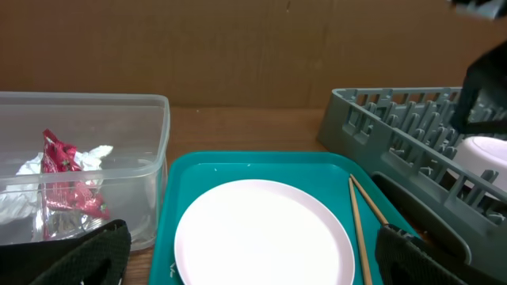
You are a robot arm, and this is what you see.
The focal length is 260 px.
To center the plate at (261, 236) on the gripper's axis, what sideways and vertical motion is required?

Move the gripper 9mm right and 151mm down.

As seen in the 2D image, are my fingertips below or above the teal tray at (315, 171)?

In the 2D image, the fingertips are below the teal tray at (315, 171).

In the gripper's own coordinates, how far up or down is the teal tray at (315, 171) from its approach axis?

It's 155mm down.

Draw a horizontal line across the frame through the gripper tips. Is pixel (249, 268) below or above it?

In the frame, pixel (249, 268) is below the gripper tips.

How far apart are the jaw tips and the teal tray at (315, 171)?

342mm, roughly.

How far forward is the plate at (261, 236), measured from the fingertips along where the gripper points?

Estimated 145mm.

